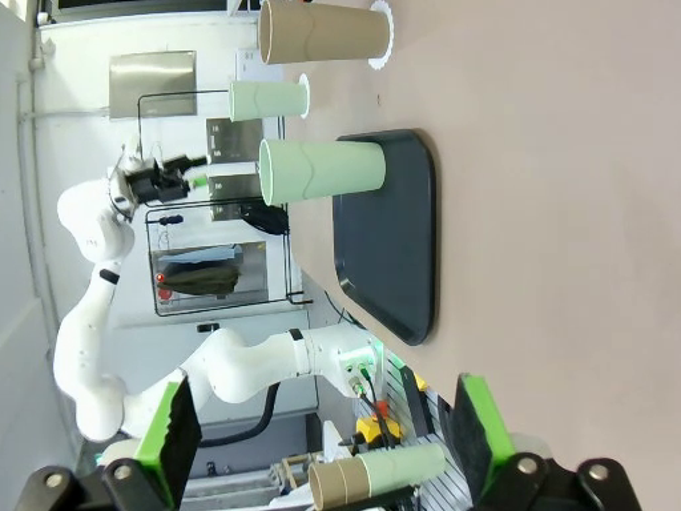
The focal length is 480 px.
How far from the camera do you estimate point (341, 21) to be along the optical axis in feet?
1.796

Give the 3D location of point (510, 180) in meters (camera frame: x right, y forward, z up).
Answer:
(0.148, 0.399, 0.065)

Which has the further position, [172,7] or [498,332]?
[172,7]

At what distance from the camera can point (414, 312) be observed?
60.0cm

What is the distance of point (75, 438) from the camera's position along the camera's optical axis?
401.6 centimetres

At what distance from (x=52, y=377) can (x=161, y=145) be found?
7.663 ft

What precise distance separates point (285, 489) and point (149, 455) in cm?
366.1

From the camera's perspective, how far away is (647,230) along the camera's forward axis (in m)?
0.267

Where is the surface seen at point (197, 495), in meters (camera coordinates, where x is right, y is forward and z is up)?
(-1.146, 3.480, -1.961)

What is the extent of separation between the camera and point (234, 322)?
4.476 meters

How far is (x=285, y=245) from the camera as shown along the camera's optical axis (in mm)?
4551

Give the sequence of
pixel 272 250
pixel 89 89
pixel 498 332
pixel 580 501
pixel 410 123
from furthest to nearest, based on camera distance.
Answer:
pixel 272 250, pixel 89 89, pixel 410 123, pixel 498 332, pixel 580 501

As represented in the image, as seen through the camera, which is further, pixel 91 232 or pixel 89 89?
pixel 89 89

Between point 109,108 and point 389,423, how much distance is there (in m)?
3.831

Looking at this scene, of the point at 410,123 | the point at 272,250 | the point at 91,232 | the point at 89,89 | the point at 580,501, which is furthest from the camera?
the point at 272,250

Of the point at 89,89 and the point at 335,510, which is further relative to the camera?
the point at 89,89

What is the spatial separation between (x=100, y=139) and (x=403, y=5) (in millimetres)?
3975

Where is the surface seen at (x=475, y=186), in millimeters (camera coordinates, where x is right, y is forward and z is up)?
(131, 451, 66)

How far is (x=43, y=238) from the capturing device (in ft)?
12.365

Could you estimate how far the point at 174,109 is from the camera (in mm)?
3958

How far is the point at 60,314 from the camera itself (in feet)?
12.885

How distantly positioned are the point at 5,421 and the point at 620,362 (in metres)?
3.610

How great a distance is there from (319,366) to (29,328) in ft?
11.012
